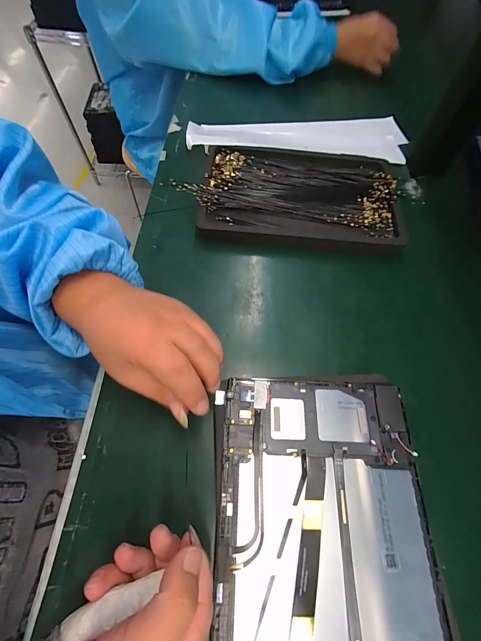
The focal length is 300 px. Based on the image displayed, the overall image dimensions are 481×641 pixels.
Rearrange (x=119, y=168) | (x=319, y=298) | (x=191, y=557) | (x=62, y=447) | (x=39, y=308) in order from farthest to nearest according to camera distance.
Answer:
1. (x=119, y=168)
2. (x=319, y=298)
3. (x=62, y=447)
4. (x=39, y=308)
5. (x=191, y=557)

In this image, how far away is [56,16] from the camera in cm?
85.7

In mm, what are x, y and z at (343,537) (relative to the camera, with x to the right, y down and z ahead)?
(73, 153, 212)

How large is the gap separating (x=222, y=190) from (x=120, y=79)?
528 mm

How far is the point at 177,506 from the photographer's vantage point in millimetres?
243

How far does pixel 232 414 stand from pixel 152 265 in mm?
197

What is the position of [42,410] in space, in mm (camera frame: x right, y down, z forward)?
(-150, 68, 228)

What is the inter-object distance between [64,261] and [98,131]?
4.581 ft

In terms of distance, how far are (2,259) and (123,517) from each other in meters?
0.206

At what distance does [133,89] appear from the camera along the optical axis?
2.122 feet

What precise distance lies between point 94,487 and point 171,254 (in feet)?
0.790

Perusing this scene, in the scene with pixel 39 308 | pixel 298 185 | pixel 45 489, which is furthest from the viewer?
pixel 298 185

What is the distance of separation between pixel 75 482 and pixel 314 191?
1.287 feet

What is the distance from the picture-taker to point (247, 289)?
1.082ft

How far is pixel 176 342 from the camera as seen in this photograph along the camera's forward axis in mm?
205

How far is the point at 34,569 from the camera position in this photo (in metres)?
0.219

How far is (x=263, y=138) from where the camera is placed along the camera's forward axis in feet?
1.487

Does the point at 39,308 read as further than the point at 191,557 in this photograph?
Yes

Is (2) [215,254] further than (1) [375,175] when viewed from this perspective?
No

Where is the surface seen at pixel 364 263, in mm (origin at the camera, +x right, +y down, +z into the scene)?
(142, -65, 345)

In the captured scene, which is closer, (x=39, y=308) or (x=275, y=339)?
(x=39, y=308)

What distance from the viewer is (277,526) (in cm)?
21.4

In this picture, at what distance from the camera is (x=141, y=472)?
0.822ft
